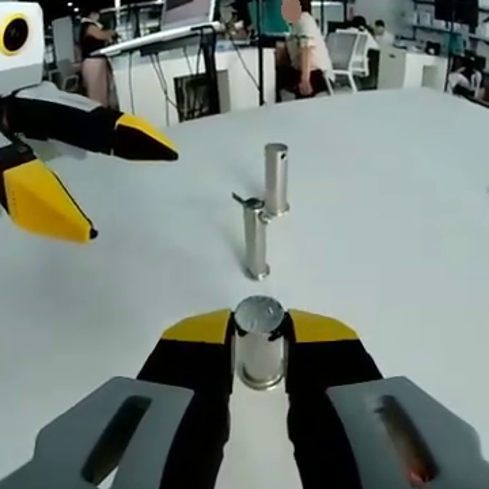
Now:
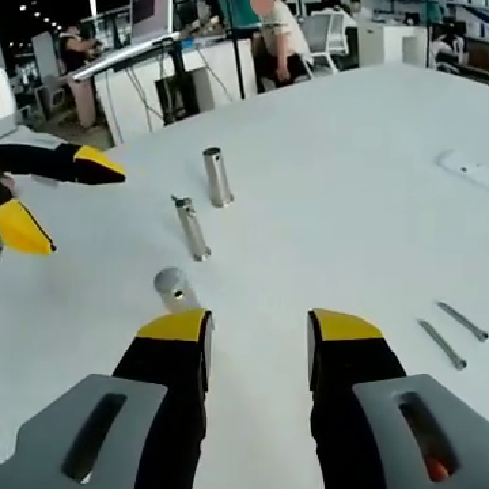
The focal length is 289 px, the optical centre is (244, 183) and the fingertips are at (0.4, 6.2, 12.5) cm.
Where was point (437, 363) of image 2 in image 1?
out of view
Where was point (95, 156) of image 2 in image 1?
[142, 126]
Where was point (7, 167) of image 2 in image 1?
[21, 128]
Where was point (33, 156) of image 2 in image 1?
[59, 117]
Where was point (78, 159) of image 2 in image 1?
[120, 126]
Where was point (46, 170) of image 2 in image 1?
[73, 136]
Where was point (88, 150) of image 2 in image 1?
[133, 118]
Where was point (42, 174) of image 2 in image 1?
[67, 141]
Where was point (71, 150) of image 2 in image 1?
[111, 115]
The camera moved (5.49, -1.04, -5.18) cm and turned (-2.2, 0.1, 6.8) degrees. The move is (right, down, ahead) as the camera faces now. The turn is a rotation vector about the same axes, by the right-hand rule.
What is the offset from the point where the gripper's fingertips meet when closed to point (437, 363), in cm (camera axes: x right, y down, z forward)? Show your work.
In image 1: out of view, so can't triangulate
Depth by eye ≈ 13.1 cm
Right of the camera ≈ 12.8 cm
Down from the camera ≈ 12.0 cm
Offset = (right, down, depth) − fingertips = (12.8, 12.0, 13.1) − (0.4, 6.2, 12.5) = (12.4, 5.8, 0.6) cm
Between the fingers? no
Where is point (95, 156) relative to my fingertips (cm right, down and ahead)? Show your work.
In image 1: (142, 126)
Lens distortion: too large to triangulate
Depth by eye ≈ 20.9 cm
Right of the camera ≈ -12.0 cm
Down from the camera ≈ -2.2 cm
Offset = (right, down, depth) − fingertips = (-12.0, -2.2, 20.9) − (0.4, 6.2, 12.5) = (-12.4, -8.4, 8.4) cm
Between the fingers? no
